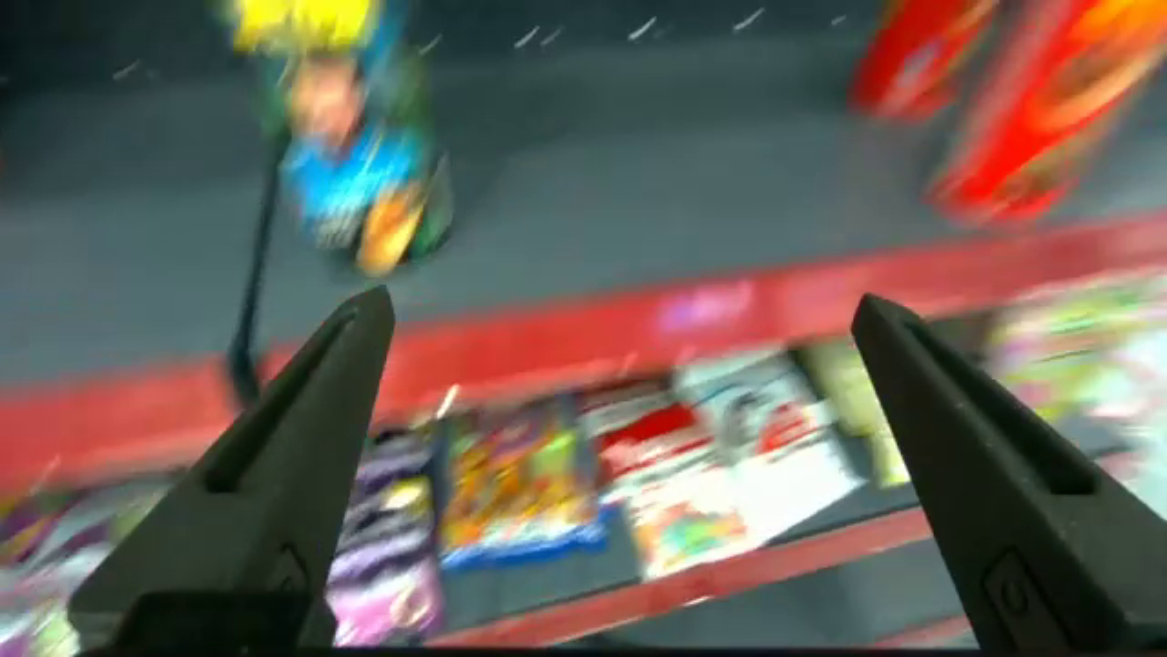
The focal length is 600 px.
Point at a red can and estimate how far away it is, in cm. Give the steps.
Location: (934, 28)
Edge pixels: (879, 32), (960, 70)
Size in pixels = √((960 - 879)² + (70 - 32)²) = 89 px
Real size ≈ 5.8 cm
Depth = focal length × real size / size in pixels = 600 × 5.8 / 89 = 39.1 cm
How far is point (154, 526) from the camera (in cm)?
7.2
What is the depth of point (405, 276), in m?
0.29
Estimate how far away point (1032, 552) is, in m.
0.08
